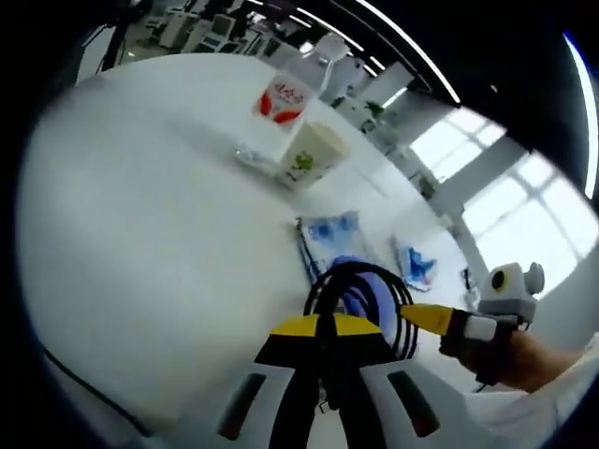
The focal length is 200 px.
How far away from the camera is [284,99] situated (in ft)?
0.541

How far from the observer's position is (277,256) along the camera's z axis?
18.2 centimetres

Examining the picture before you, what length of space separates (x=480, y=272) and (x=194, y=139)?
104.75 inches

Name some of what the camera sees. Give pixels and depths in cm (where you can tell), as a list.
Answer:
- larger packet (337, 245): 23.8 cm
- white table (140, 234)
- smaller packet (414, 262): 35.4 cm

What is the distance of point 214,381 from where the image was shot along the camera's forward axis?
8.7 centimetres

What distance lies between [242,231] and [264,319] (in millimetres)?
79

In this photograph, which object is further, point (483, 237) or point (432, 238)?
point (483, 237)

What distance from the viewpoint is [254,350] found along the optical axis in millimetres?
119

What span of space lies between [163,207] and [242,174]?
103 mm

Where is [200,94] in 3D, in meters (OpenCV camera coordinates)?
(-0.203, -0.235, 0.235)

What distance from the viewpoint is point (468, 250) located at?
2.029 metres

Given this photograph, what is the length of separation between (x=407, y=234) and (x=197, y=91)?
0.575 m

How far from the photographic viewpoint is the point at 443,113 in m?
3.458

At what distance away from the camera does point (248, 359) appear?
111 mm

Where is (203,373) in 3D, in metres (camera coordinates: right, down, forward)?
(-0.073, 0.091, 0.085)

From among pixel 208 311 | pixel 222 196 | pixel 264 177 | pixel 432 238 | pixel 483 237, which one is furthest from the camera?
pixel 483 237

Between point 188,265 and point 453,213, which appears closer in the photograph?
point 188,265

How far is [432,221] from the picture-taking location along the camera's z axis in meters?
0.964
